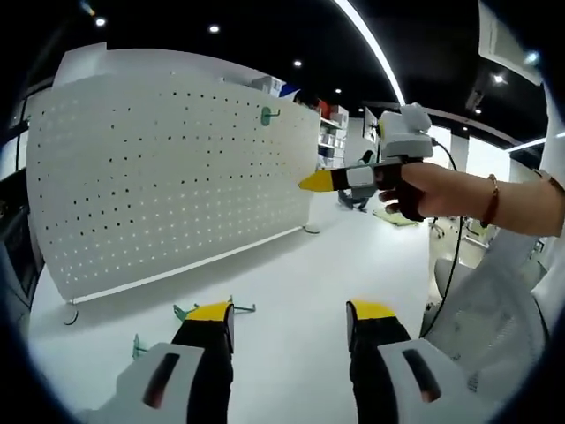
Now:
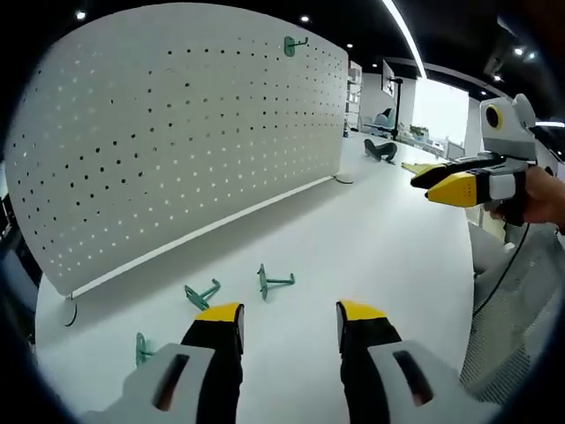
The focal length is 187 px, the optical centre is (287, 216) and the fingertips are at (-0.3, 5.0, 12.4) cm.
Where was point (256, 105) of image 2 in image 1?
[235, 168]
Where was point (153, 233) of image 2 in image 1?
[149, 264]
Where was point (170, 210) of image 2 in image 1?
[164, 248]
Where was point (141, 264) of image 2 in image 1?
[137, 287]
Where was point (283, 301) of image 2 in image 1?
[249, 325]
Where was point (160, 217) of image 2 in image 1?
[155, 252]
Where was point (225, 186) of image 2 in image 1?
[207, 234]
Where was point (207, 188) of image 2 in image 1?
[193, 234]
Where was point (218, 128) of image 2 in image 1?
[203, 188]
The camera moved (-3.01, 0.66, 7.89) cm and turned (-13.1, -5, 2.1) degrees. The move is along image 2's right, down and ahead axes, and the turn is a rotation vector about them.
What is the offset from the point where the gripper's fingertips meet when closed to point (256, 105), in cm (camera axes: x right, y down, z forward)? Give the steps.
Match in image 1: (235, 168)
Lens distortion: too large to triangulate
Estimated depth: about 25.8 cm
Right of the camera: about -4.9 cm
Down from the camera: about -17.6 cm
From the fingertips = (right, down, depth) - fingertips = (-4.9, -17.6, 25.8) - (-0.3, 5.0, 12.4) = (-4.6, -22.6, 13.4) cm
Between the fingers? no
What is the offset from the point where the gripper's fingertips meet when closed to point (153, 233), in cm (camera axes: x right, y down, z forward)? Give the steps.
Match in image 1: (149, 264)
Lens distortion: too large to triangulate
Estimated depth: about 22.3 cm
Right of the camera: about -19.7 cm
Down from the camera: about 2.6 cm
From the fingertips = (right, down, depth) - fingertips = (-19.7, 2.6, 22.3) - (-0.3, 5.0, 12.4) = (-19.4, -2.4, 9.9) cm
Between the fingers? no
